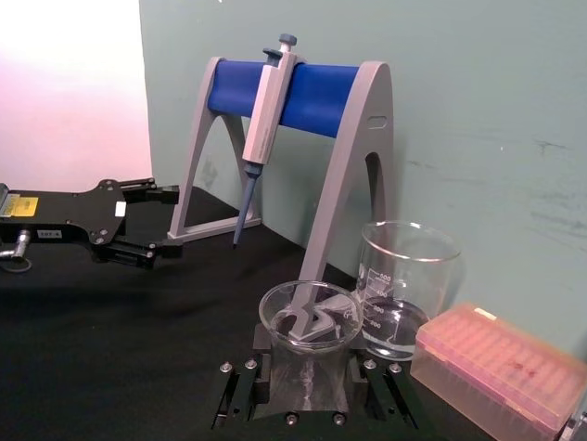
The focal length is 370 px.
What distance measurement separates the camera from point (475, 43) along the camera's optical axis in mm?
337

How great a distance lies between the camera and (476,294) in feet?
1.255

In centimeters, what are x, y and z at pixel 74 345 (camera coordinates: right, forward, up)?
(-21.1, 34.7, -12.1)

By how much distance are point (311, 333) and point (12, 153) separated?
3.193ft

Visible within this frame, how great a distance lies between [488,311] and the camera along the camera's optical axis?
37.5cm

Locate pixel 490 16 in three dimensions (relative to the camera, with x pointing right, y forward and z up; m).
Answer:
(0.175, 0.323, 0.182)

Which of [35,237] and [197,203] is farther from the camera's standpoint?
[197,203]

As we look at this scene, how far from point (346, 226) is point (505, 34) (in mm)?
279

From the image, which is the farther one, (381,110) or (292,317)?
(381,110)

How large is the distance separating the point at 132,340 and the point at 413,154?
35.5 centimetres

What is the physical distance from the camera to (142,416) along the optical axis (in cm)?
28.3

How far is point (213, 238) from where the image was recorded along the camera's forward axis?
1.945 ft

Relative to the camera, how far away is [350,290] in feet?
1.561

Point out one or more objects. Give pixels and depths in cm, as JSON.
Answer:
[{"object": "flask", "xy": [308, 355], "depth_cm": 14.1}]

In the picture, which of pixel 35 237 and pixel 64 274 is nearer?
pixel 35 237

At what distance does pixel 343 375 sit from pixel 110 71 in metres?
0.997

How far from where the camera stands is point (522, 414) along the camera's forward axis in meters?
0.269

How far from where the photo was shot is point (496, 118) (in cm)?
33.5
